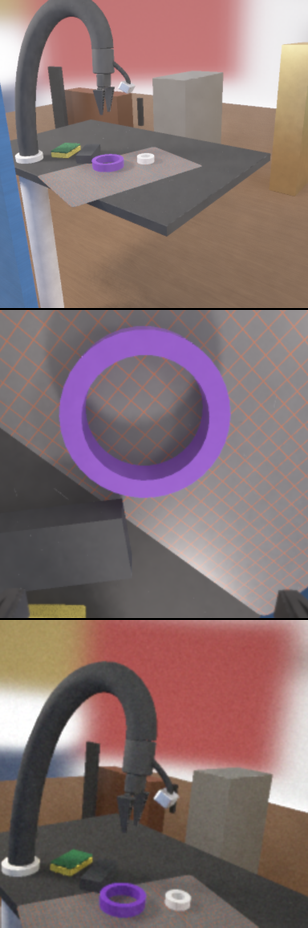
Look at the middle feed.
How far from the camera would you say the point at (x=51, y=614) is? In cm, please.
Roughly 29.7 cm

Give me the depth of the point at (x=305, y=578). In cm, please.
Roughly 31.3 cm

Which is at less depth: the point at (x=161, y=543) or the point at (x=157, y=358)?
The point at (x=157, y=358)

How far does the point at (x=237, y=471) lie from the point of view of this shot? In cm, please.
Roughly 26.9 cm

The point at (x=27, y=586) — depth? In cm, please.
Roughly 26.5 cm

